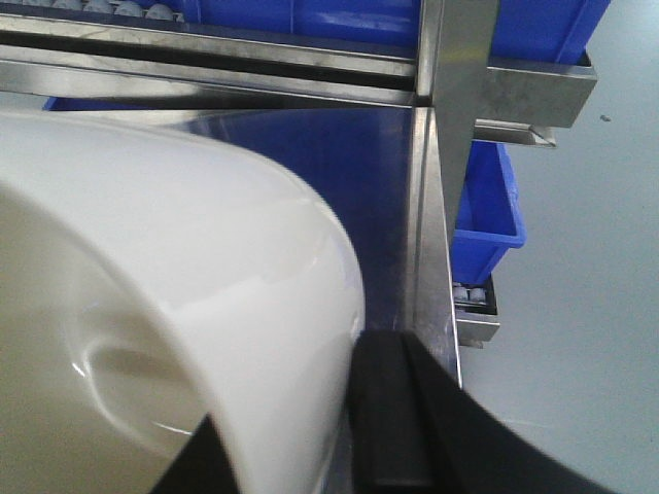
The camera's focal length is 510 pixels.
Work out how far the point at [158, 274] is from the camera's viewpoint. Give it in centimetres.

7.1 cm

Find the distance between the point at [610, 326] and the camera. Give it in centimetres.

110.5 cm

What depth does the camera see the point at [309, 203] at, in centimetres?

11.7 cm

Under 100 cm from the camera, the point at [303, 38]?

yes

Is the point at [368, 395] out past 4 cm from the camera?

yes

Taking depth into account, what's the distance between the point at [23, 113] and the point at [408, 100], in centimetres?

43.8 cm

